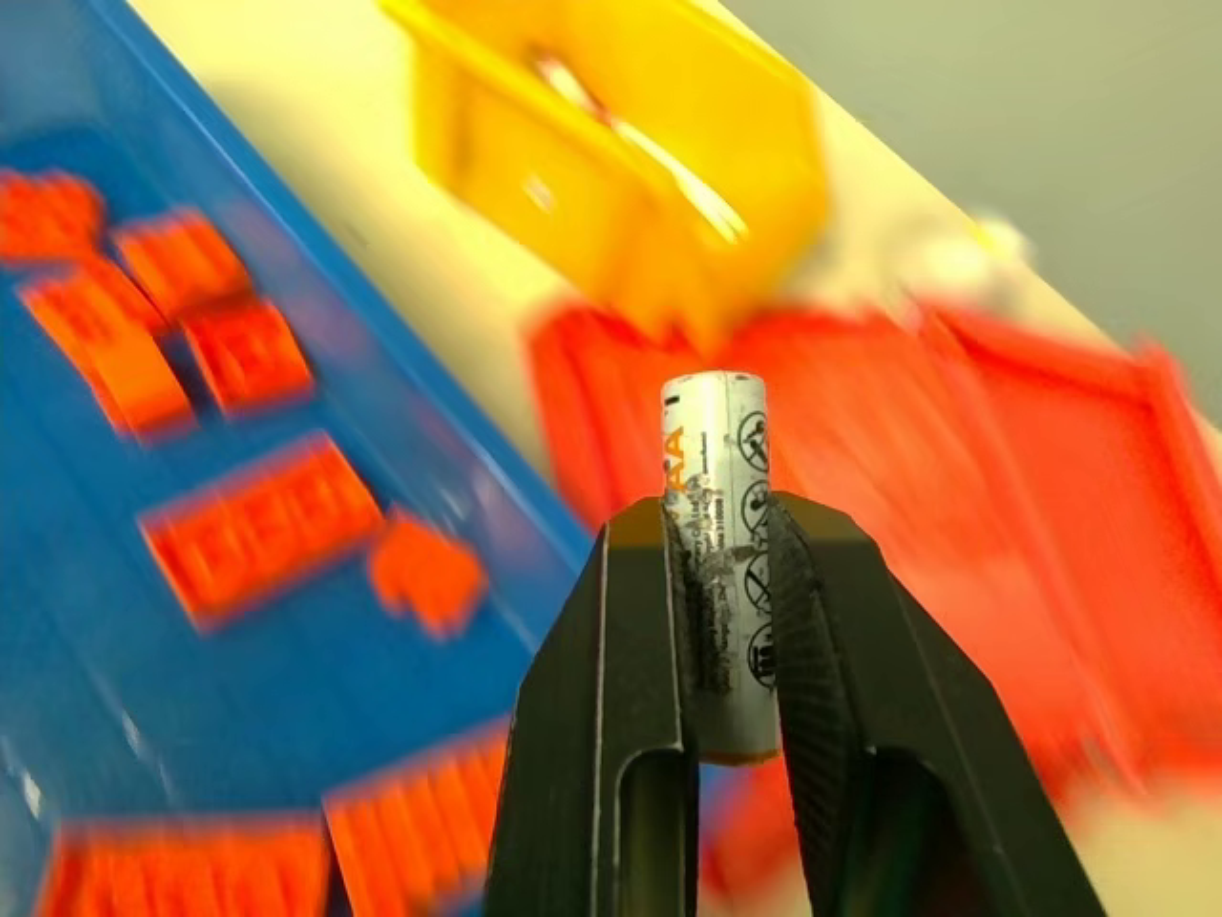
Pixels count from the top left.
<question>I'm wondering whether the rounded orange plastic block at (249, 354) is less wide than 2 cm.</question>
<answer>no</answer>
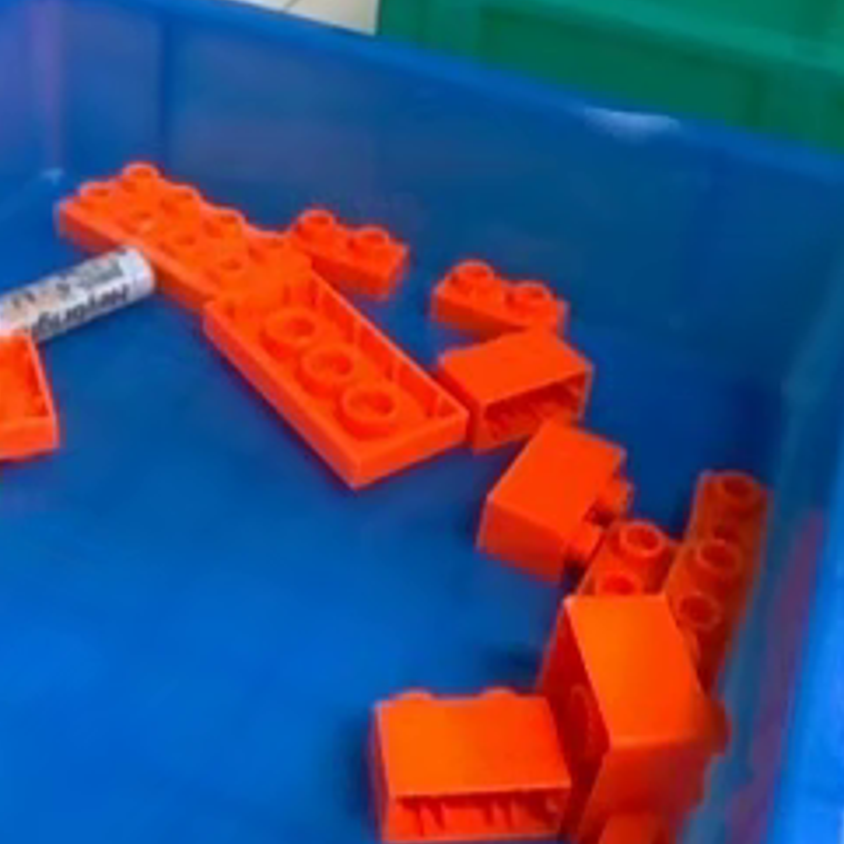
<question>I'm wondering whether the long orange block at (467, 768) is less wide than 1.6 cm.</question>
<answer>no</answer>
